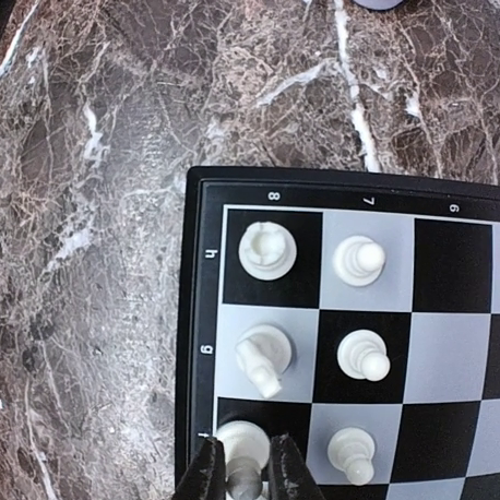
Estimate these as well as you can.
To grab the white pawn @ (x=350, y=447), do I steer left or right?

Right.

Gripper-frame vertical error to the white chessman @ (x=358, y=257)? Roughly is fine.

You'd move 4 centimetres up.

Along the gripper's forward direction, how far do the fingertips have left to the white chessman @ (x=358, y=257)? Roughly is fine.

4 centimetres.

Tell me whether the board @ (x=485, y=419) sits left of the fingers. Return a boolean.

False

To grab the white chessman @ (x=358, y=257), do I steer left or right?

Right.

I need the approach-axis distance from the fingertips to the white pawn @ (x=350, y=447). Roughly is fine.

1 centimetre.

